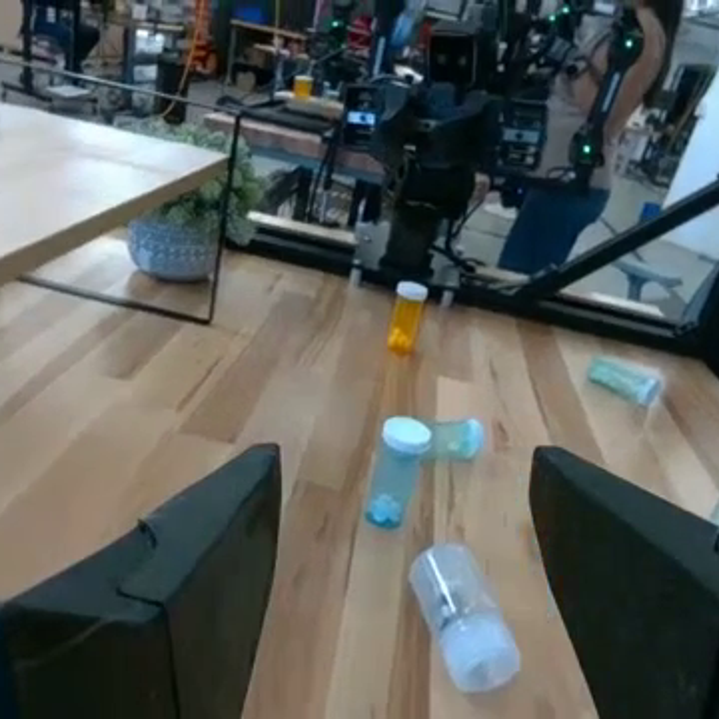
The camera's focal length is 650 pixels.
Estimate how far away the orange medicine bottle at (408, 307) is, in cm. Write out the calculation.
Actual span ≈ 6.5 cm
Edge pixels: (400, 352), (413, 283)
Apparent span = √((413 - 400)² + (352 - 283)²) = 70 px
Depth = focal length × actual span / apparent span = 650 × 6.5 / 70 = 60.4 cm
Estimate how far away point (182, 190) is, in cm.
41.8
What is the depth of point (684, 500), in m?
0.47
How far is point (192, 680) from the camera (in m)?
0.06
